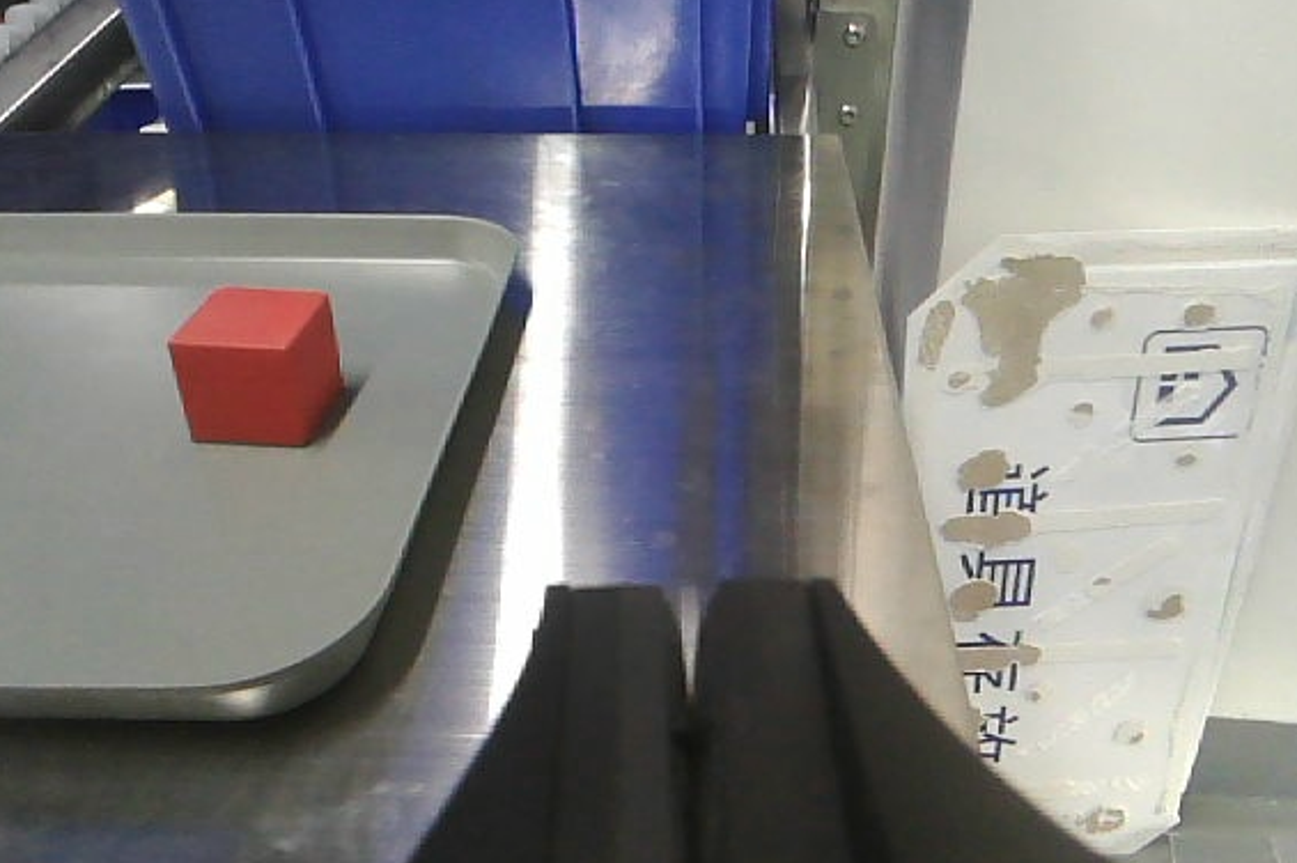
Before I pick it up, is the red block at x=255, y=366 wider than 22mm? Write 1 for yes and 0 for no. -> 1
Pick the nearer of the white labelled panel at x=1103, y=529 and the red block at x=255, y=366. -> The red block is the nearer one.
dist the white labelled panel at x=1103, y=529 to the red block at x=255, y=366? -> About 30.4in apart.
